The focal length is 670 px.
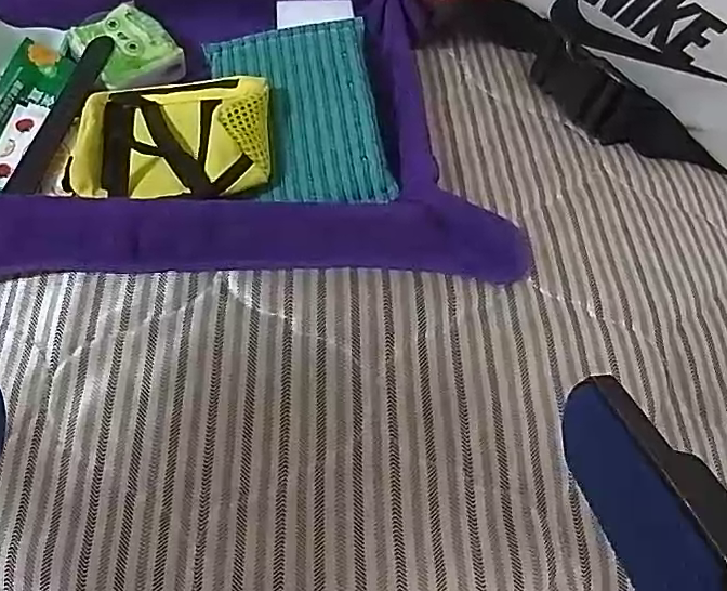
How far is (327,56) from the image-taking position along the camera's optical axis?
1.144ft

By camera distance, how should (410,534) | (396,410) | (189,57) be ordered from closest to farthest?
1. (410,534)
2. (396,410)
3. (189,57)

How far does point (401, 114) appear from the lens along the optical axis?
0.355 meters

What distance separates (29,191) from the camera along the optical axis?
32.8 centimetres

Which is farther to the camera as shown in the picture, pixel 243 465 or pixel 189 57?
pixel 189 57

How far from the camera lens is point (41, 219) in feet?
0.975

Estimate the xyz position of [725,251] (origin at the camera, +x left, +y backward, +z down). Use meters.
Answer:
(-0.219, -0.360, -0.018)

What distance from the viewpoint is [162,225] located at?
308 mm

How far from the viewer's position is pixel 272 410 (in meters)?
0.293

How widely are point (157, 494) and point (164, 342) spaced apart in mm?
75

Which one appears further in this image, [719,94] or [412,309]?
[719,94]

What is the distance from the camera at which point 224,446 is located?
0.281 meters

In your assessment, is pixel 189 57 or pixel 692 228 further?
pixel 189 57

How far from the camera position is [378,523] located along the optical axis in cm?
26.9

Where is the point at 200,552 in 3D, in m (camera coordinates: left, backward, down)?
(0.063, -0.254, 0.107)

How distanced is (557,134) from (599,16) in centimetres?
8.4

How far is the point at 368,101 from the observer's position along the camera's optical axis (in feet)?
1.112

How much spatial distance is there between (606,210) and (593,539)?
190mm

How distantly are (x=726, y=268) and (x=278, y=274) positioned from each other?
0.258 m

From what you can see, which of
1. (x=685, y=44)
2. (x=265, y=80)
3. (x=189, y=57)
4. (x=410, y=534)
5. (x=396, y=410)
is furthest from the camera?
(x=189, y=57)

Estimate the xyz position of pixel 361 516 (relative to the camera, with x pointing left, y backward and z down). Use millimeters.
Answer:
(-1, -270, 93)

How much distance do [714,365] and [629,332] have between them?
53 millimetres

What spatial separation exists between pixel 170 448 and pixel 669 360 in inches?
9.66
